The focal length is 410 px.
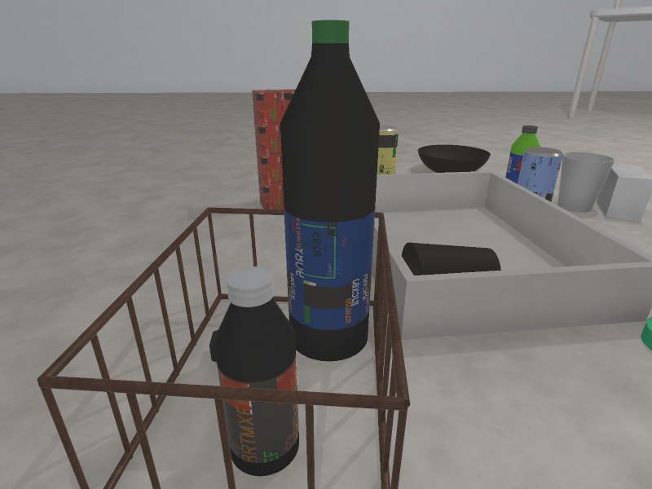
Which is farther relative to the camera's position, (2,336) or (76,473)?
(2,336)

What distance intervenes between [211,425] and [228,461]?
0.386 feet

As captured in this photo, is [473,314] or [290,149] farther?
[473,314]

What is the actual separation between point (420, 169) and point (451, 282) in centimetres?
73.1

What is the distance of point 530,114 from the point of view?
2.097m

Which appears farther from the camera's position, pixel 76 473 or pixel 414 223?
pixel 414 223

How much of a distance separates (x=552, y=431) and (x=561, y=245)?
1.135ft

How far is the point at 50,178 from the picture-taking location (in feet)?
3.348

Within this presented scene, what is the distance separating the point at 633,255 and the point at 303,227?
15.97 inches

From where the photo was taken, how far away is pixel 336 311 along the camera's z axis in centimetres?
39.3

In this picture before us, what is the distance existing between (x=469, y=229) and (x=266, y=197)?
1.265 ft

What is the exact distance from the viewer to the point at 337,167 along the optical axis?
13.08 inches

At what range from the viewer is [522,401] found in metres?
0.371

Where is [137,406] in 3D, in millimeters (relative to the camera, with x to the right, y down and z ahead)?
(-106, 91, 228)

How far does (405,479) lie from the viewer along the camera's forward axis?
303 mm

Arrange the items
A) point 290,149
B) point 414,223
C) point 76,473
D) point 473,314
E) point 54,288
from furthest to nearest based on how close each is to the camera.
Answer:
point 414,223 > point 54,288 > point 473,314 > point 290,149 > point 76,473

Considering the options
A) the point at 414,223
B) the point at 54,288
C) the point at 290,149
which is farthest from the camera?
the point at 414,223

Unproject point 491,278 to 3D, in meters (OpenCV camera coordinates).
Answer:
(0.176, 0.036, 0.429)

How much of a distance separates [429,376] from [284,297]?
20.3 centimetres

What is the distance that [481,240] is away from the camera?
2.233ft

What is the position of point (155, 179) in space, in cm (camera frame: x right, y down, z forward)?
(-42.8, -16.2, 101.5)

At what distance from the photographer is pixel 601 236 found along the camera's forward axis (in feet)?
1.736

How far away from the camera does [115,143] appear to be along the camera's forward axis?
1.424m
